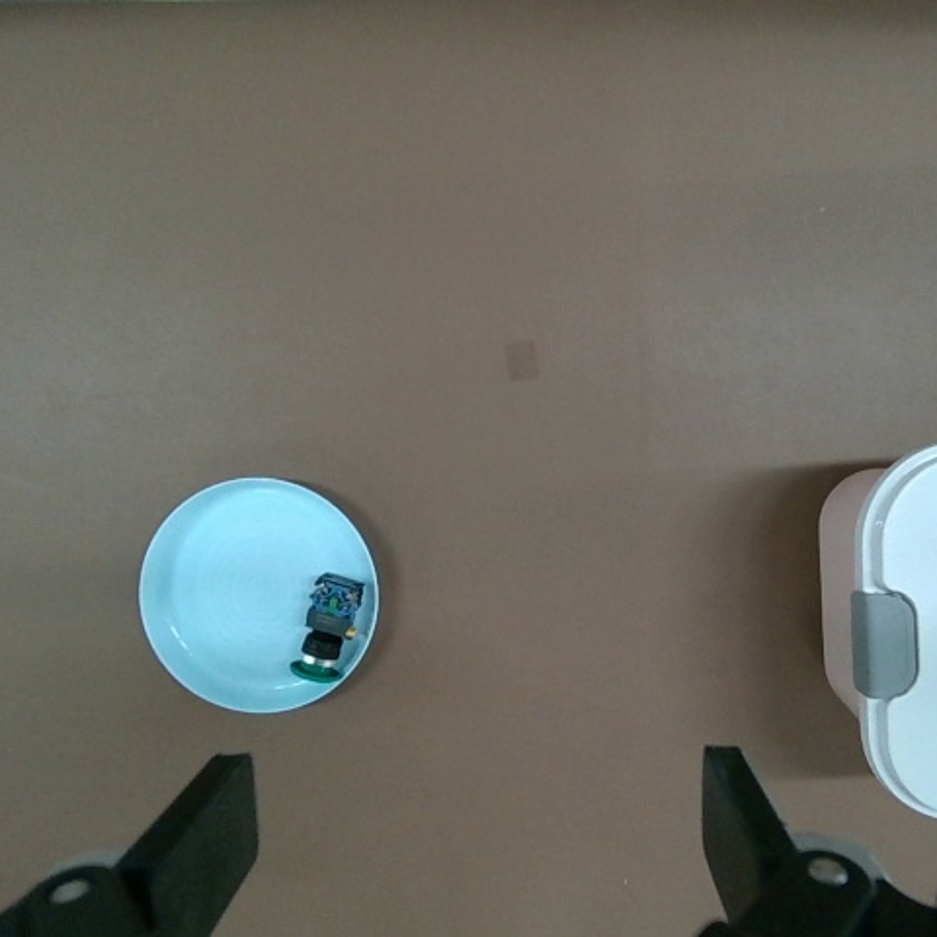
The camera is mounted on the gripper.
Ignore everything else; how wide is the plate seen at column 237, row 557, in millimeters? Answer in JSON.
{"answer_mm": 186}
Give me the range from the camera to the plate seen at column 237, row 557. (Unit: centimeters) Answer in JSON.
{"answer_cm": 59.8}
